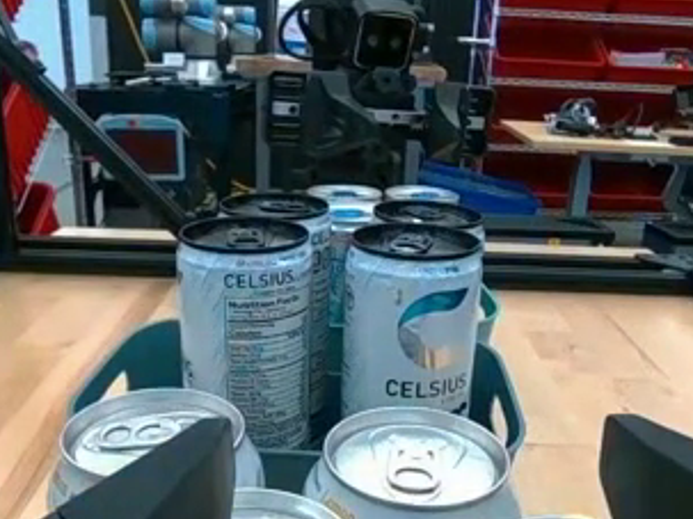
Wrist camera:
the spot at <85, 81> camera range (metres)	3.36
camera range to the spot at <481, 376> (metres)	0.36
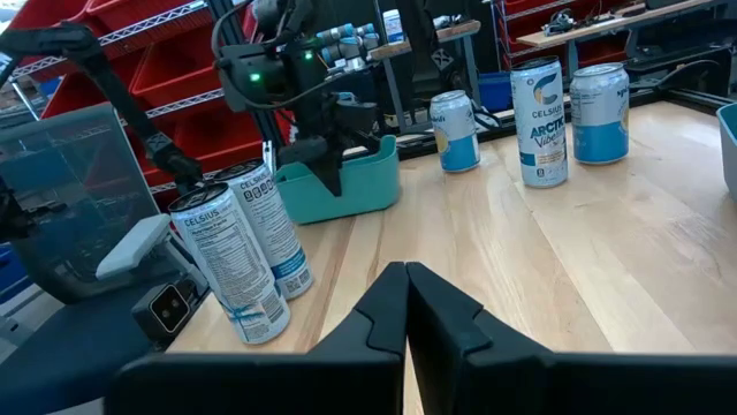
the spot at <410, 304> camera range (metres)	0.08
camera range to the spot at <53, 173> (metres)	1.15
